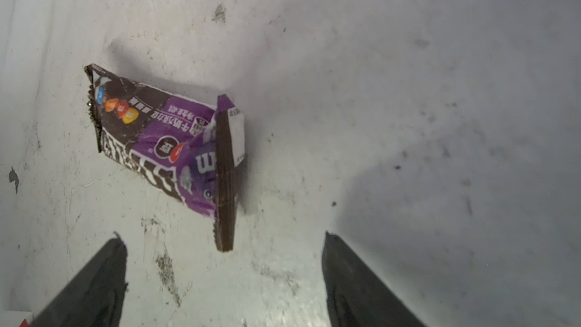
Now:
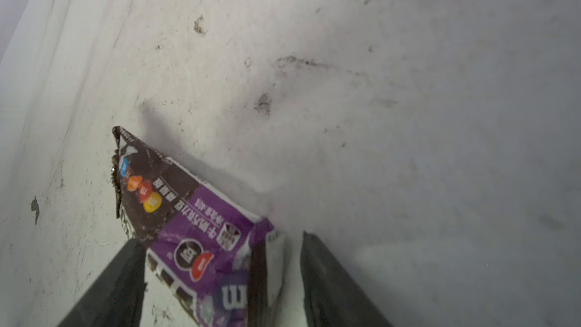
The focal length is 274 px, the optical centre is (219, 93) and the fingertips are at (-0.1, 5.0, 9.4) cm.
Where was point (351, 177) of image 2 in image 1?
[291, 53]
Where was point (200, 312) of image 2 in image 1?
[180, 182]
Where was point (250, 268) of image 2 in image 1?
[217, 137]
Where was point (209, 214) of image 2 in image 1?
[181, 114]
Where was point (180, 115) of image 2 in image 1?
[148, 45]
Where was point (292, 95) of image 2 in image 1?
[242, 0]
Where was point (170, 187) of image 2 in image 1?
[145, 103]
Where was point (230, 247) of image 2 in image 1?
[201, 131]
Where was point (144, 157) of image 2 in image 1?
[118, 84]
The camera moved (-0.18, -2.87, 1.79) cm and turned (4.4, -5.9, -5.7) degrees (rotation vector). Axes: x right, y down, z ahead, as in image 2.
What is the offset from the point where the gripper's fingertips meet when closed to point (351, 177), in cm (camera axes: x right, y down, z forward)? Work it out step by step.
Same point in image 1: (291, 53)
Lens distortion: small, but non-square pixels can throw off triangulation
Depth ≈ 8.9 cm
Right of the camera = (x − centre x) × depth ÷ focal length = (351 − 219) × 8.9 ÷ 274 = 4.3 cm
Down from the camera = (y − centre y) × depth ÷ focal length = (177 − 93) × 8.9 ÷ 274 = 2.7 cm
From the fingertips = (right, down, depth) − fingertips = (4.3, 2.7, 8.9) − (-0.1, 5.0, 9.4) = (4.4, -2.3, -0.5) cm
If I closed now, would that point be between the fingertips? no
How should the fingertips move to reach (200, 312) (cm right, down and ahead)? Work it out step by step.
Same point in image 1: (180, 182)
Lens distortion: small
Corrected for the turn = (180, 182) rotated by (-4.4, 5.9, 5.7) degrees = (198, 202)
Shift in y = 202 − 312 = -110 px
Pixels from centre = 202 − 93 = 109 px
Depth = (focal length × move down − pixels from centre × move ahead) ÷ shift = (274 × (-2.87) − 109 × 1.79) ÷ (-110) = (-786.38 − 195.11) ÷ (-110) = -981.49 ÷ (-110) = 8.9 cm
Right of the camera ≈ -0.6 cm
Down from the camera ≈ 6.7 cm
From the fingertips = (right, down, depth) − fingertips = (-0.6, 6.7, 8.9) − (-0.1, 5.0, 9.4) = (-0.5, 1.7, -0.5) cm
If I closed now, would that point be between the fingertips? maybe
